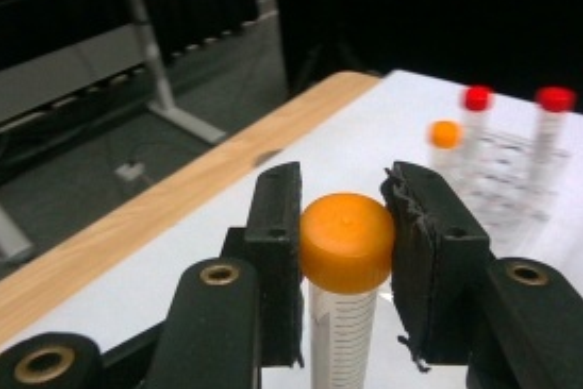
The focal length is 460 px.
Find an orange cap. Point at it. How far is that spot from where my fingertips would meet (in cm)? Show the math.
Where the fingertips would meet: pixel (344, 214), depth ≈ 11.2 cm
Orange cap: pixel (347, 232), depth ≈ 8.8 cm
Ahead = object depth - fingertip depth = 8.8 - 11.2 = -2.4 cm
Right of the fingertips ≈ -0.2 cm
Down from the fingertips ≈ 0.2 cm
Distance = √(ahead² + right² + down²) = √((-2.4)² + (-0.2)² + 0.2²) = 2.4 cm
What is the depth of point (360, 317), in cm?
9.7
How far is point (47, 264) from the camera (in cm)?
44.6
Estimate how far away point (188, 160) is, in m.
1.628
